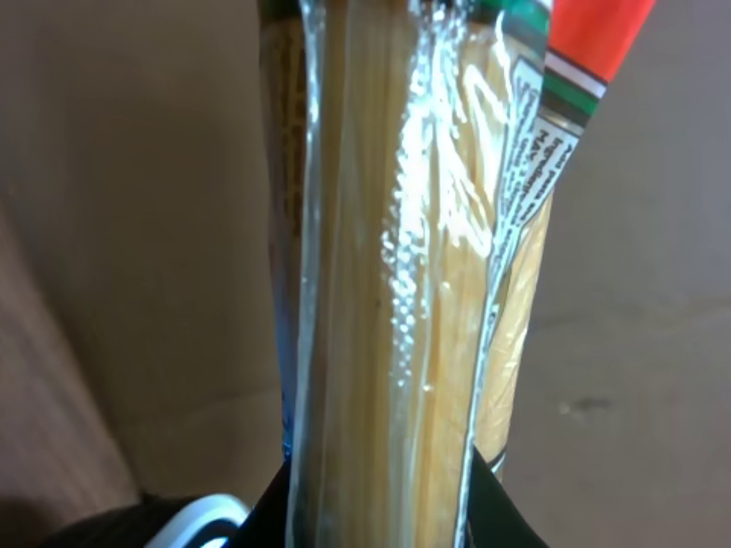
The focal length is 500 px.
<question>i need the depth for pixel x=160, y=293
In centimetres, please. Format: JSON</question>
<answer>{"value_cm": 24.1}</answer>
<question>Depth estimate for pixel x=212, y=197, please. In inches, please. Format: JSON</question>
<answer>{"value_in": 9.0}</answer>
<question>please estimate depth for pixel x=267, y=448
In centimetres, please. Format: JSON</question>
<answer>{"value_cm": 25.2}</answer>
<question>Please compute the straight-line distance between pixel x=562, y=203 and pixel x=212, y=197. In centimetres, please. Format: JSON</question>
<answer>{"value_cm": 15.4}</answer>
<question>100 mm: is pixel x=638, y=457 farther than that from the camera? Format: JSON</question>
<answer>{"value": true}</answer>
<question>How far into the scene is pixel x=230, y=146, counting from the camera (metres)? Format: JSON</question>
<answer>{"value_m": 0.222}</answer>
